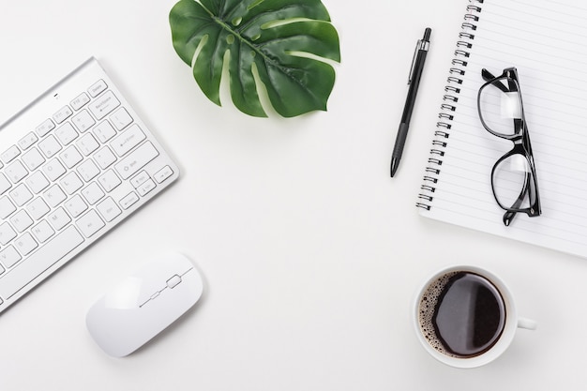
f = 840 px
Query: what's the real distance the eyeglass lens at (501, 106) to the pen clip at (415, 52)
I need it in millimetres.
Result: ~92 mm
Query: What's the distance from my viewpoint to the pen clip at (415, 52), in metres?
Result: It's roughly 0.774 m from the lens.
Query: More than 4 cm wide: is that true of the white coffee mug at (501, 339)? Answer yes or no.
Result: yes
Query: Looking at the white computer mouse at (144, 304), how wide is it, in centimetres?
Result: Around 5.7 cm across.
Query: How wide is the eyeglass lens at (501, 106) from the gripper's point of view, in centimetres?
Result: Looks like 5.1 cm.
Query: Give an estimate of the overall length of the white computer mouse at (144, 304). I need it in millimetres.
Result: 111 mm end to end.
